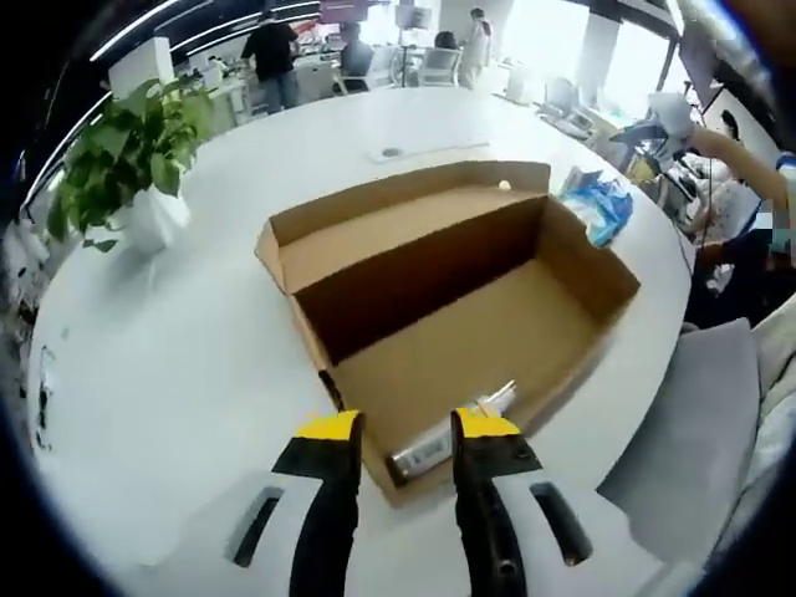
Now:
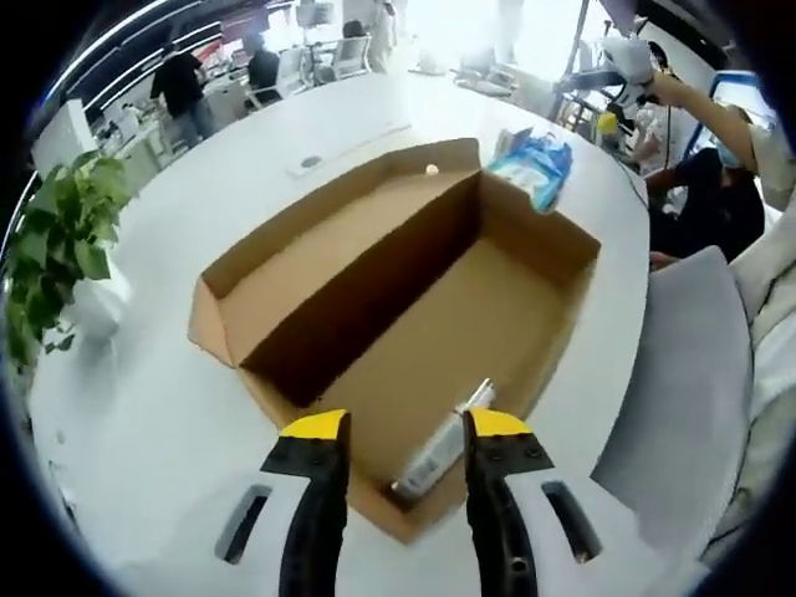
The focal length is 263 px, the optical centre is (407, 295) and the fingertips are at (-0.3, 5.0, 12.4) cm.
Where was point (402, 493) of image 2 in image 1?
[402, 466]
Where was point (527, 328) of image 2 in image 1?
[558, 346]
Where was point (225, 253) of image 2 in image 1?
[299, 205]
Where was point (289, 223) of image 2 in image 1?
[363, 197]
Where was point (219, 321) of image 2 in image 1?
[278, 260]
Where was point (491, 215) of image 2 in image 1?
[549, 238]
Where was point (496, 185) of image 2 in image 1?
[559, 213]
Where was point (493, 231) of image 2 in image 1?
[546, 254]
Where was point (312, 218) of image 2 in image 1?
[386, 199]
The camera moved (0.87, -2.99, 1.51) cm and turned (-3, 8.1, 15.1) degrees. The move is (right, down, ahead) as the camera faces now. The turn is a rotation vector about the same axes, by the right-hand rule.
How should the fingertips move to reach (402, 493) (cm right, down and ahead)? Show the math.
Same point in image 1: (402, 466)
Lens distortion: too large to triangulate
Depth by eye ≈ 15.2 cm
Right of the camera ≈ -0.4 cm
Down from the camera ≈ 14.4 cm
From the fingertips = (right, down, depth) − fingertips = (-0.4, 14.4, 15.2) − (-0.3, 5.0, 12.4) = (-0.1, 9.4, 2.8) cm
Between the fingers? no
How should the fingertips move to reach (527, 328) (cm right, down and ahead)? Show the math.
Same point in image 1: (558, 346)
Lens distortion: significant, but it mostly cancels in the depth
Corrected for the turn = (558, 346) rotated by (3, -8.1, -15.1) degrees = (517, 296)
Parallax in y = 296 − 328 = -32 px
Pixels from centre = 296 − 295 = 1 px
Depth = (focal length × move down − pixels from centre × move ahead) / parallax = (263 × (-2.99) − 1 × 1.51) / (-32) = (-786.37 − 1.51) / (-32) = -787.88 / (-32) = 24.6 cm
Right of the camera ≈ 12.2 cm
Down from the camera ≈ 3.4 cm
From the fingertips = (right, down, depth) − fingertips = (12.2, 3.4, 24.6) − (-0.3, 5.0, 12.4) = (12.5, -1.6, 12.2) cm
Between the fingers? no
